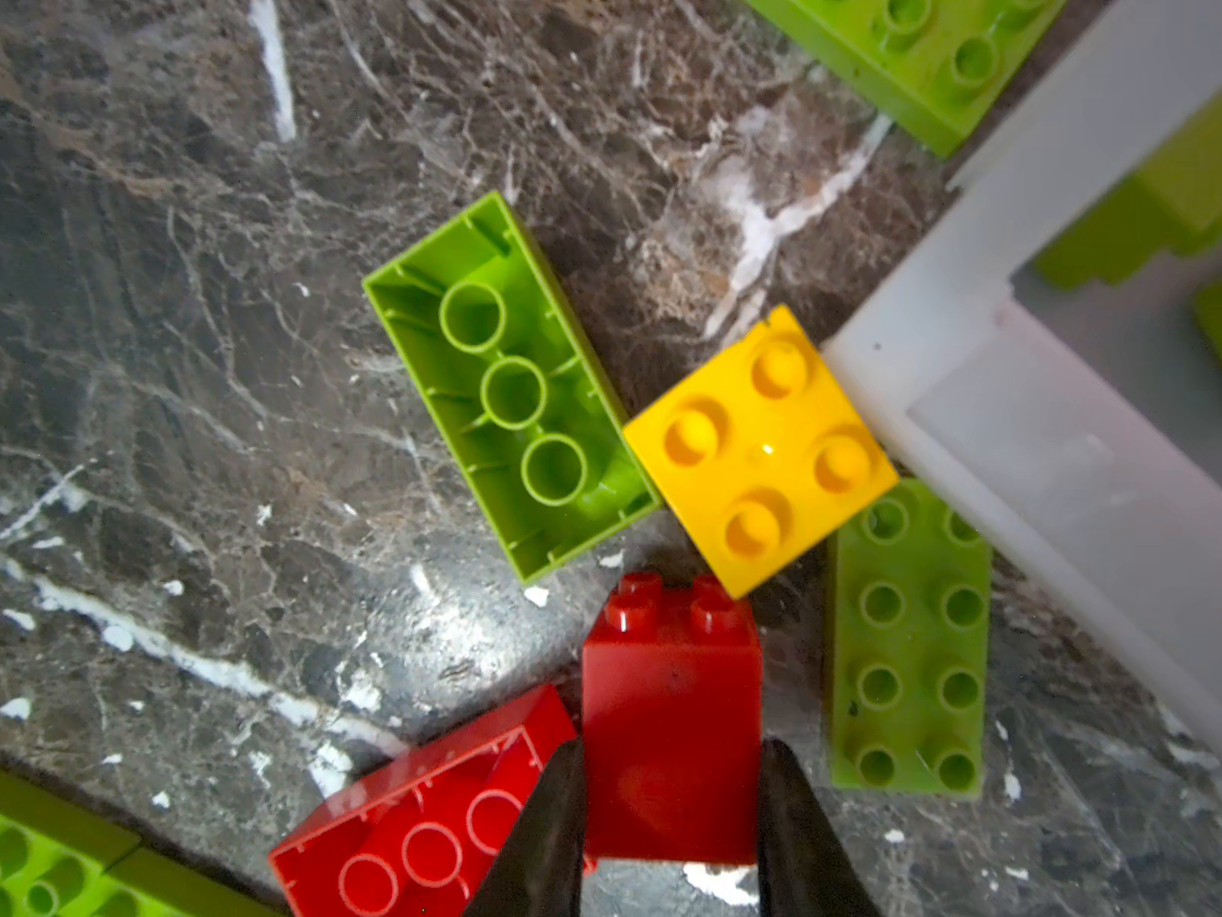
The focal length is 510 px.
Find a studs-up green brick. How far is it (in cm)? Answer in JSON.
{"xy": [913, 562], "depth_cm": 10.7}
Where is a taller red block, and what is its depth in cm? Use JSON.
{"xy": [674, 654], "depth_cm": 8.8}
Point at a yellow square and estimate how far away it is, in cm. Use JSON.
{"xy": [755, 447], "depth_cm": 7.9}
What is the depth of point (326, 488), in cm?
12.6
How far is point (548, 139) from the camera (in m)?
0.12
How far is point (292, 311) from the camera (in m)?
0.12
